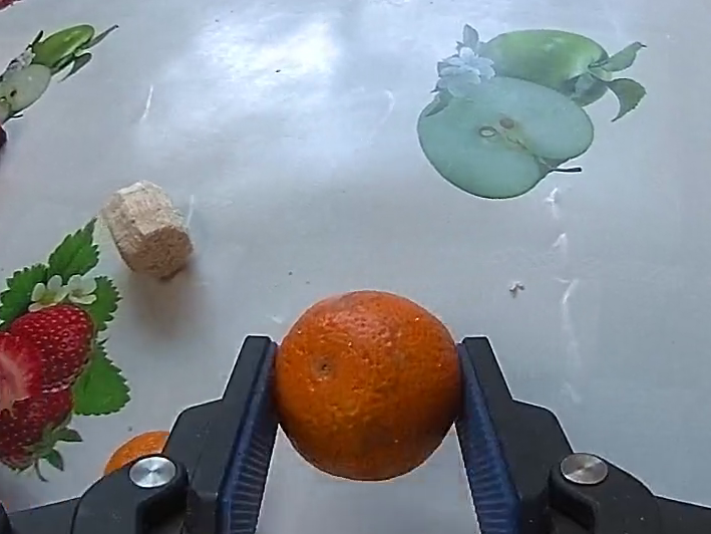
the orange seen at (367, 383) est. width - 34mm
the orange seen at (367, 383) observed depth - 101mm
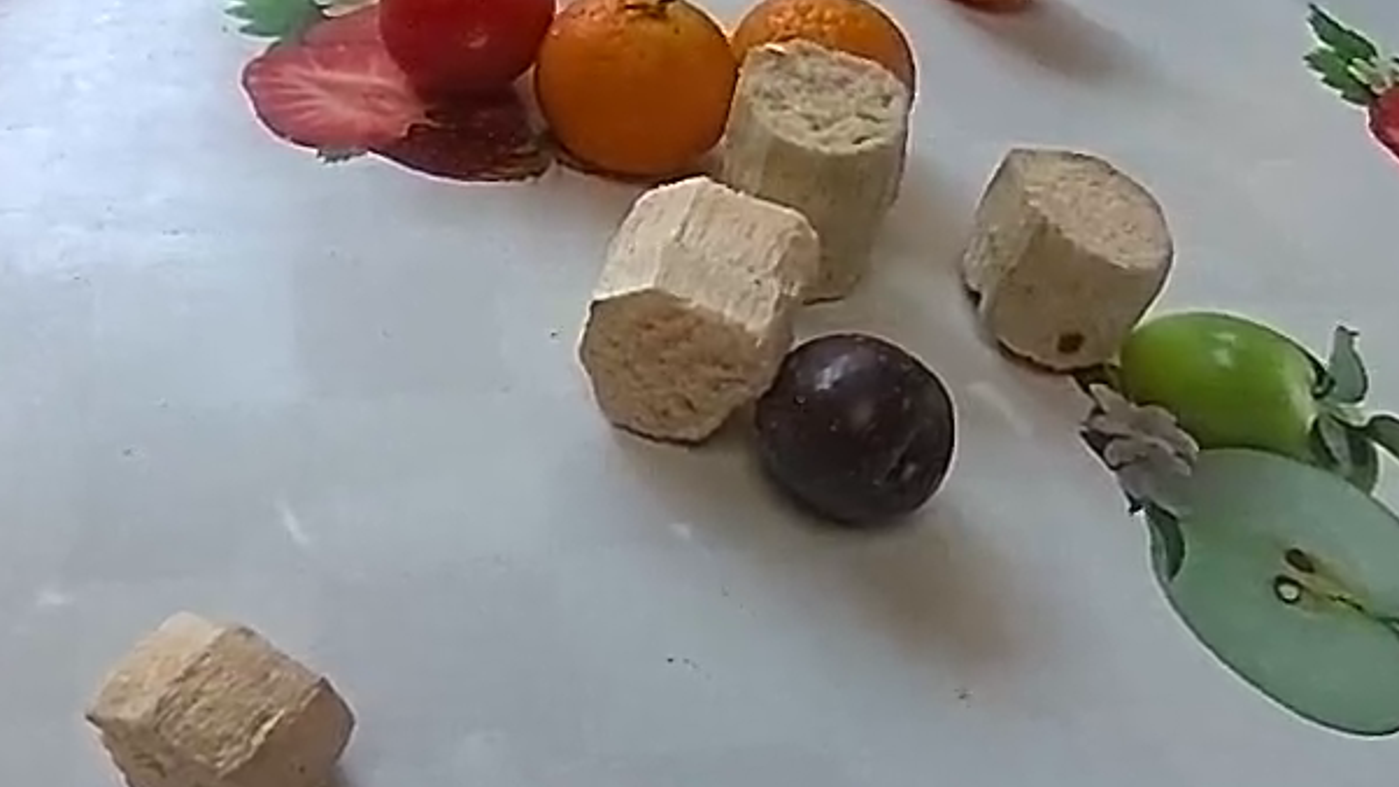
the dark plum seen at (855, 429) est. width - 27mm
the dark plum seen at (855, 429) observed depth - 188mm
